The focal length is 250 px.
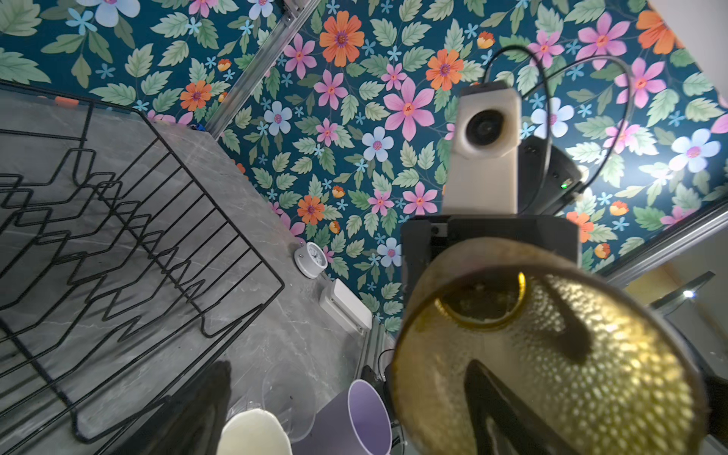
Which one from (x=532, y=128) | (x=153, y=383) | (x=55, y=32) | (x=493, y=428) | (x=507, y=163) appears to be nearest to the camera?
(x=493, y=428)

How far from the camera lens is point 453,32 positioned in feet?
2.037

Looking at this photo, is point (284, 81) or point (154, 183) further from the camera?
point (284, 81)

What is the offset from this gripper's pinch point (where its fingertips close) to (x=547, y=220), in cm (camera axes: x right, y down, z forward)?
(12.2, -5.6, 6.0)

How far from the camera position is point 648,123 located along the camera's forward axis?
580 millimetres

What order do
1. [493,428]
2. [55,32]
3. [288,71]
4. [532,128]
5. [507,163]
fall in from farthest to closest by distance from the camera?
1. [288,71]
2. [532,128]
3. [55,32]
4. [507,163]
5. [493,428]

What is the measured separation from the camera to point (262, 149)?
78.0 centimetres

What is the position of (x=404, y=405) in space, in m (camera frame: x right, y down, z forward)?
(0.020, 0.058, 0.090)

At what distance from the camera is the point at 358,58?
2.217ft

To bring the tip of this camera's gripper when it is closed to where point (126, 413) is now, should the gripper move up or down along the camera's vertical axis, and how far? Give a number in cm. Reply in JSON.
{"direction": "down", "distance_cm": 12.4}

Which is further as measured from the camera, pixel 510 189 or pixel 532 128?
pixel 532 128

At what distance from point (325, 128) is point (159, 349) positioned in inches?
23.99

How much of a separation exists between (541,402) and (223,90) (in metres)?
0.859

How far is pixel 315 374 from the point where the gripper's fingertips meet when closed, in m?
0.448

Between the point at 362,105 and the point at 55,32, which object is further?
the point at 362,105

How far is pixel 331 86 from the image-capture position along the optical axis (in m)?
0.704

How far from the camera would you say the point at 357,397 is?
0.382m

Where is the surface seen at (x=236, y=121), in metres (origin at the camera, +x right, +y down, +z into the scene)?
(-0.345, -0.313, 0.777)

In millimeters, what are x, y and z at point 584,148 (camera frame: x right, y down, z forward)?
(573, -186, 616)

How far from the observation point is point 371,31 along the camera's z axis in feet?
2.152

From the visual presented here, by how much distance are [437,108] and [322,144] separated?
324 mm

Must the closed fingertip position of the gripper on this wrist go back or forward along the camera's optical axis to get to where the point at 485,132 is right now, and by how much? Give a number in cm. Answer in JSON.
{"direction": "forward", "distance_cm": 6.2}

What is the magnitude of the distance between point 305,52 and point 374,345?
78.2 cm

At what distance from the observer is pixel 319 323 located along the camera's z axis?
1.929 ft

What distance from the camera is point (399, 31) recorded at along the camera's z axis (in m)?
0.643

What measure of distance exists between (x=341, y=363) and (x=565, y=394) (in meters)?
0.535

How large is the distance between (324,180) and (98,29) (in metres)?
0.511
